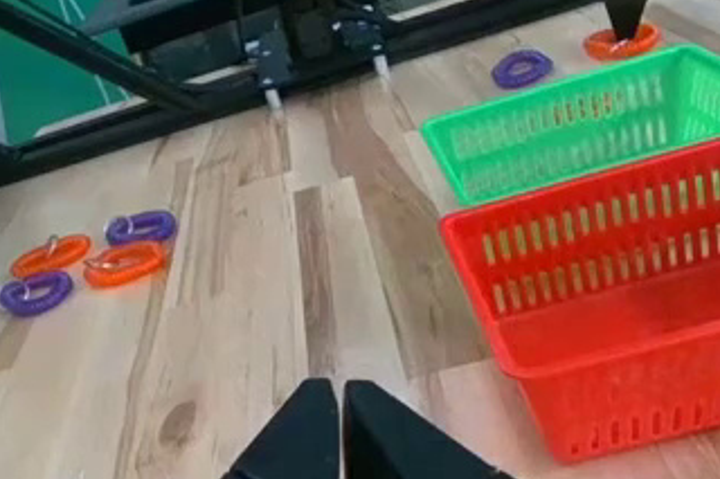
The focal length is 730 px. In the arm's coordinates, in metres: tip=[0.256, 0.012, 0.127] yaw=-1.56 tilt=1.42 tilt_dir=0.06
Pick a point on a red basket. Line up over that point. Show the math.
Red basket: pixel (716, 282)
Going straight down, the gripper lands: below the image
Gap right in the image ≈ 0.150 m
Gap up in the image ≈ 0.192 m
Image right, in the arm's axes = (cos(yaw), sin(yaw)) = (cos(-1.56), sin(-1.56)) = (0.011, -1.000)
Image up, in the arm's axes = (-sin(yaw), cos(yaw)) = (1.000, 0.011)
Move = gap right · image right + gap up · image up = 0.150 · (0.011, -1.000) + 0.192 · (1.000, 0.011) = (0.194, -0.148) m
Target = tip + move = (0.256, 0.012) + (0.194, -0.148) = (0.450, -0.136) m
Length of the move = √(0.194² + (-0.148)²) = 0.244 m
Lined up to begin with (within 0.02 m)? 0.244 ≥ 0.02, so no
